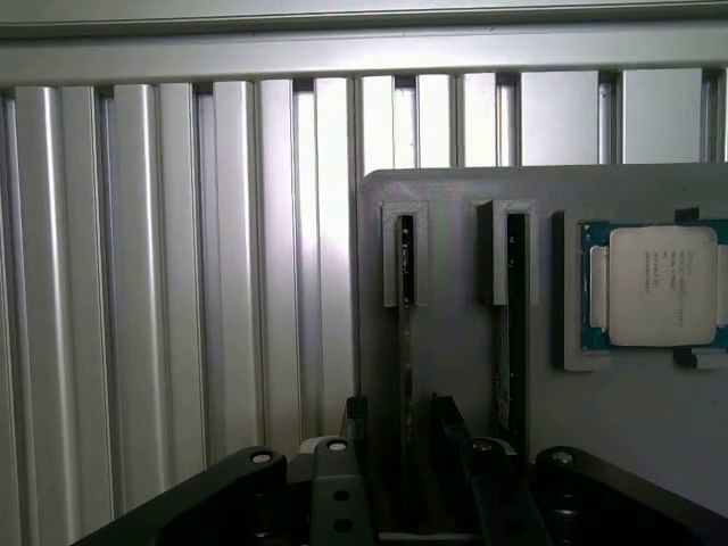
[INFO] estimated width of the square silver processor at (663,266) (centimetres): 3.8
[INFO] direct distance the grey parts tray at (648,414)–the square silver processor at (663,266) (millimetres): 59
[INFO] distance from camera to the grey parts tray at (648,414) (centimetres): 17.0
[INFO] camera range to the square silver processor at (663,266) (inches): 6.0
